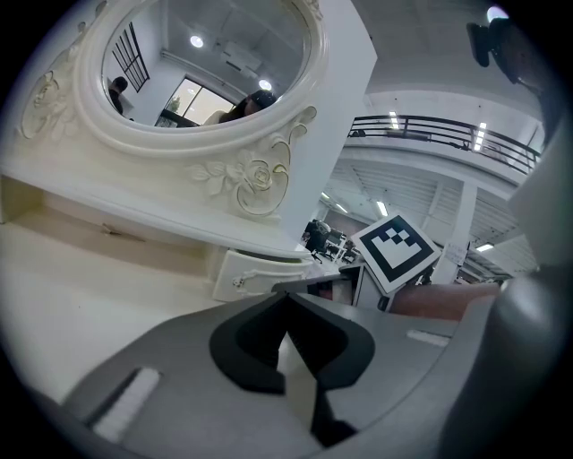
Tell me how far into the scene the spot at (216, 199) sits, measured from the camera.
approximately 0.249 metres

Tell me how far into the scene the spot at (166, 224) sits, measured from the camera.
approximately 0.115 metres

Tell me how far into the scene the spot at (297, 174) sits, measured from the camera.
approximately 0.378 metres

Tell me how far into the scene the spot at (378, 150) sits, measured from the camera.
approximately 2.291 metres

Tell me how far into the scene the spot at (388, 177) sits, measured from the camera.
approximately 2.744 metres

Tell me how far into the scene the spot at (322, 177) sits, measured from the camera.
approximately 0.456 metres

